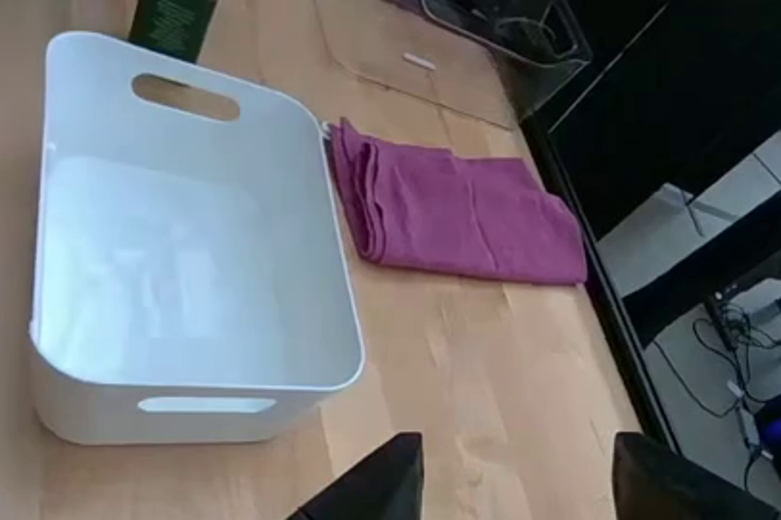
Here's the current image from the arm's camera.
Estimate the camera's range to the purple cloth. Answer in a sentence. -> That's 51.4 centimetres.
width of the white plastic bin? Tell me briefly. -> Best guess: 15.7 centimetres.
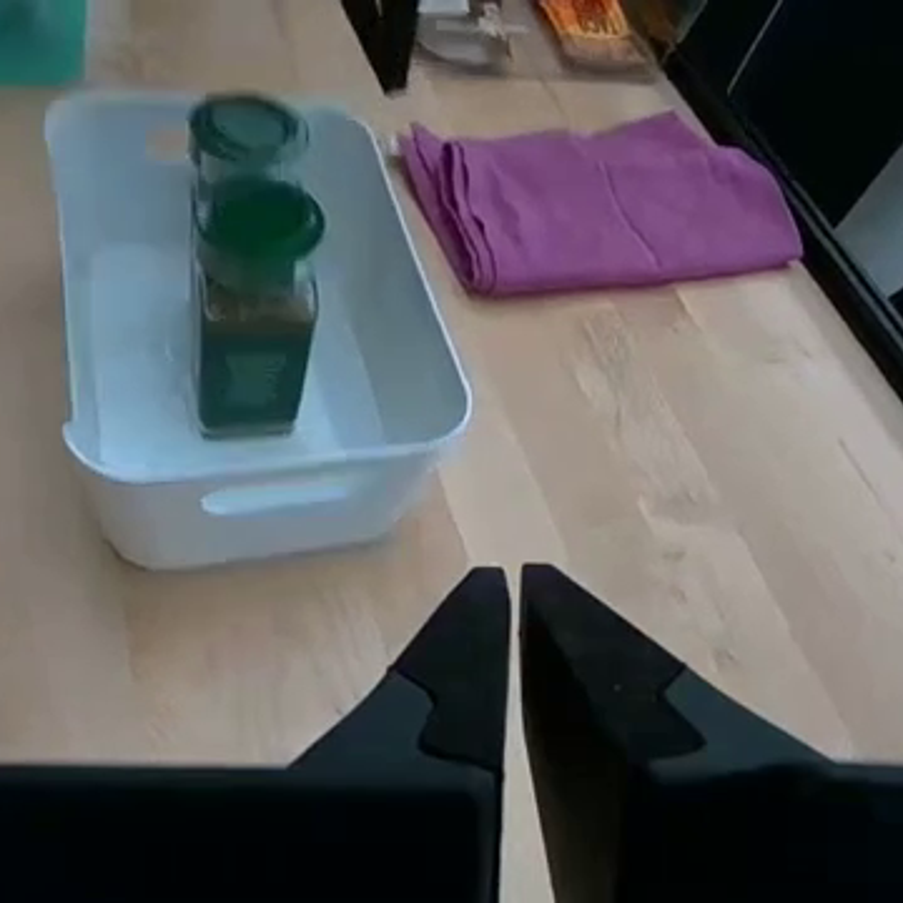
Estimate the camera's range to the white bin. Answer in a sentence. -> That's 28.6 centimetres.
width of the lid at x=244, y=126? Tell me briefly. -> Best guess: 4.0 centimetres.
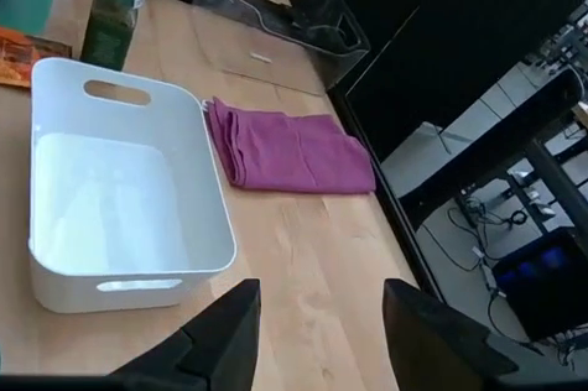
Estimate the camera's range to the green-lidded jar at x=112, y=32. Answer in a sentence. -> That's 39.7 centimetres.
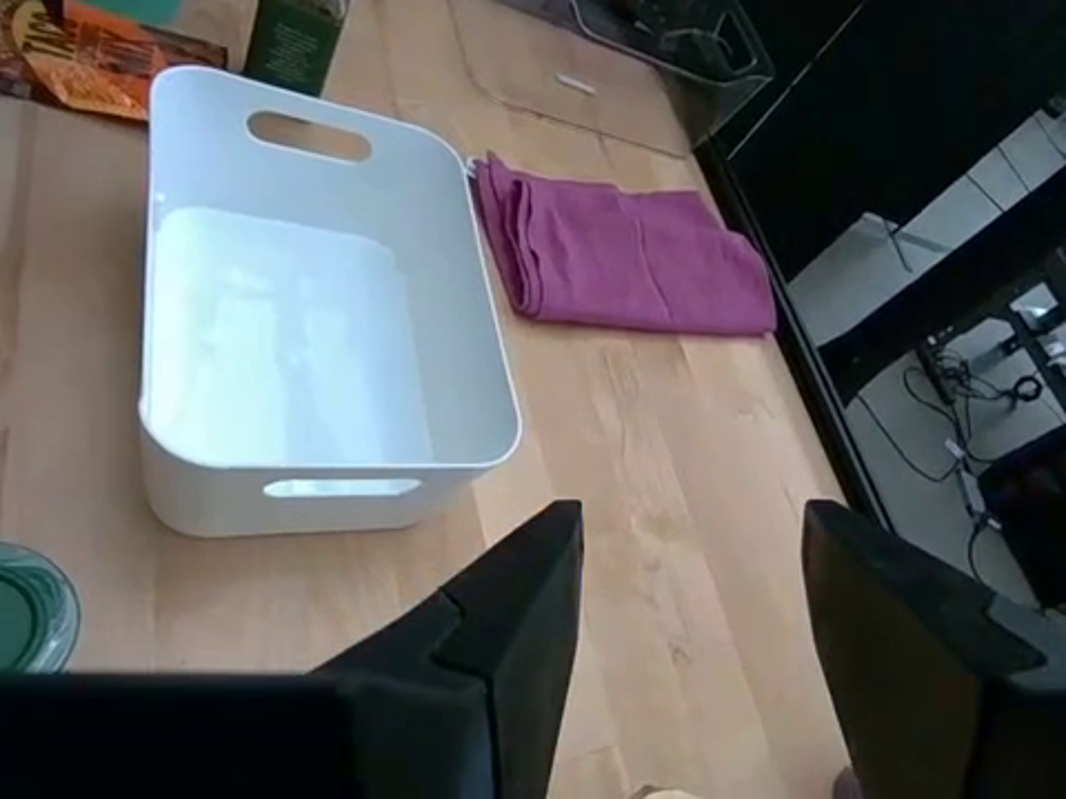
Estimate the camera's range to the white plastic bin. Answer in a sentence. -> That's 35.1 centimetres.
